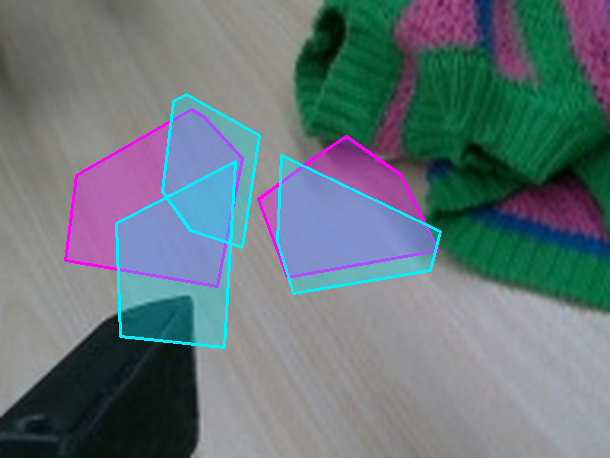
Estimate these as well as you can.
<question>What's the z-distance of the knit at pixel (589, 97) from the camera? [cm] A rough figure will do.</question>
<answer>19 centimeters</answer>
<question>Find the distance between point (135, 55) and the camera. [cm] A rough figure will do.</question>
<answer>31 centimeters</answer>
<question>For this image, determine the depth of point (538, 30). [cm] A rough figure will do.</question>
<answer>21 centimeters</answer>
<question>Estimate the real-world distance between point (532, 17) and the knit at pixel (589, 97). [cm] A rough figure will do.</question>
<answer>4 centimeters</answer>
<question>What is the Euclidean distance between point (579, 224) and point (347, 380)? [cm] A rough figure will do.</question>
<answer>9 centimeters</answer>
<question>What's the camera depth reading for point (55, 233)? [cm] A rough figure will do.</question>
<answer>26 centimeters</answer>
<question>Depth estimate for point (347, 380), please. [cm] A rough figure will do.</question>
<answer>20 centimeters</answer>
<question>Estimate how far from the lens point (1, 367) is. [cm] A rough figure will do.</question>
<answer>23 centimeters</answer>
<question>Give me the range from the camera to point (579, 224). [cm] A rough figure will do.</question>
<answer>21 centimeters</answer>
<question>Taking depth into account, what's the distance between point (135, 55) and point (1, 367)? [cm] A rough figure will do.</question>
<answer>15 centimeters</answer>
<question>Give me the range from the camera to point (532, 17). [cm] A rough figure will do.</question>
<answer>21 centimeters</answer>
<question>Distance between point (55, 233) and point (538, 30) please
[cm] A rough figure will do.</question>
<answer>18 centimeters</answer>
